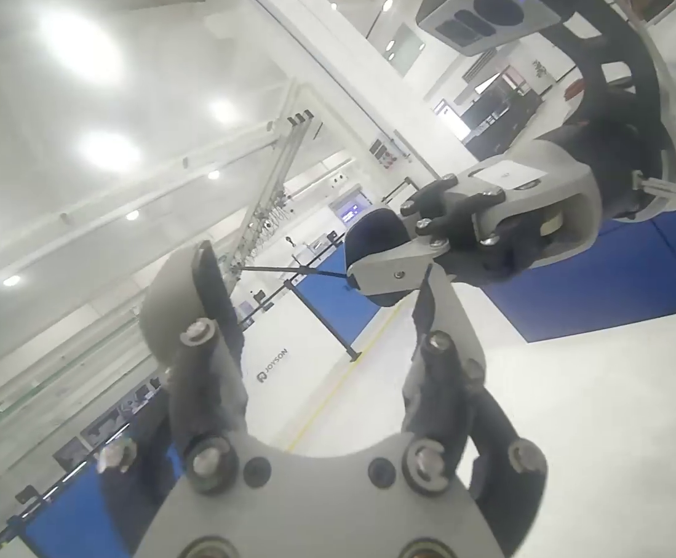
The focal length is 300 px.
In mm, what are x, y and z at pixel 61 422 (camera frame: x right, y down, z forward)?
(-4057, 2128, 3944)

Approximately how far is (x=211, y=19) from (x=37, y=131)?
115.44 inches

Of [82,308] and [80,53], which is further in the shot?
[82,308]

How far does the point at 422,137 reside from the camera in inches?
174.94

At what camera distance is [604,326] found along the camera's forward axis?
52.5cm

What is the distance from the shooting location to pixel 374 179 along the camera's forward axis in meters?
4.983

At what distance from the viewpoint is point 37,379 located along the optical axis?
4027 millimetres

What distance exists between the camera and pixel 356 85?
4199mm

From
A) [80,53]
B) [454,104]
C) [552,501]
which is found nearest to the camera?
[552,501]

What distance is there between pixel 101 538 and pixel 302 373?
6.945 ft

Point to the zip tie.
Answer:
[275, 270]

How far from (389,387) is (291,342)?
122.2cm

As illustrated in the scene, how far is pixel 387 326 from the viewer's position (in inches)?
140.49

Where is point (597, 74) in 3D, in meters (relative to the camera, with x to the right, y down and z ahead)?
(0.124, -0.097, 0.130)

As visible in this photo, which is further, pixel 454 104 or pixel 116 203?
pixel 454 104

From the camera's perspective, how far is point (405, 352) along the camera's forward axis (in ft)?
8.806

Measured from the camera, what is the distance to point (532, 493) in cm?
6.7

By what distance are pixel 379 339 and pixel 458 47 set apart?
338.7 cm
